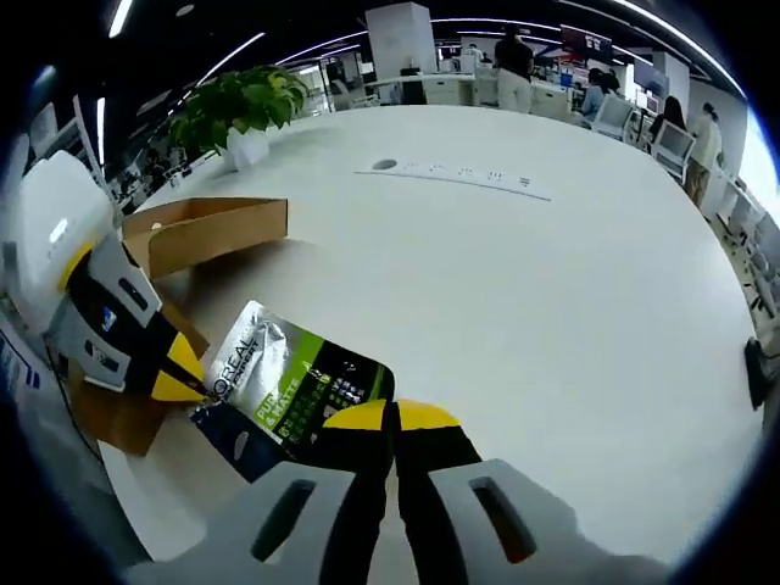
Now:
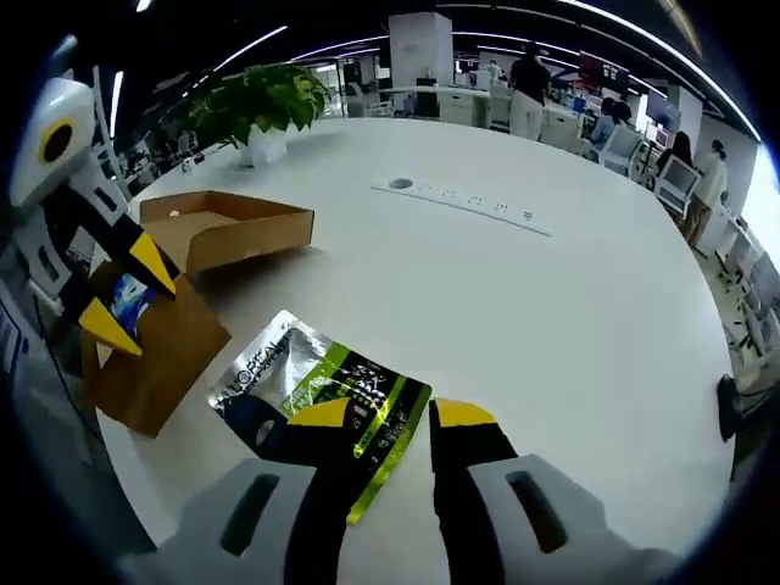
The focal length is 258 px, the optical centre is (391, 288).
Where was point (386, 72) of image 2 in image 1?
[369, 67]
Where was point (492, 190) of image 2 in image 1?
[484, 161]
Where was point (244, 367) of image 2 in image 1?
[220, 374]
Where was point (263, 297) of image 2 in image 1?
[241, 298]
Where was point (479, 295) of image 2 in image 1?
[478, 270]
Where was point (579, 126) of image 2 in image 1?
[568, 99]
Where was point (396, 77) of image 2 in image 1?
[380, 70]
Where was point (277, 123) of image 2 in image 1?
[255, 124]
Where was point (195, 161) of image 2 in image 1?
[183, 174]
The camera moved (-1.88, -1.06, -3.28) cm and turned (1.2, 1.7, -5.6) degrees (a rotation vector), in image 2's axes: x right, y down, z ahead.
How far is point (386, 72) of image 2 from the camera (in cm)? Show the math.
Match in image 1: (369, 67)
Lens distortion: too large to triangulate
Depth ≈ 406.7 cm
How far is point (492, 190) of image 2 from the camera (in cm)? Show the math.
Match in image 1: (484, 161)
Lens distortion: too large to triangulate
Depth ≈ 38.6 cm
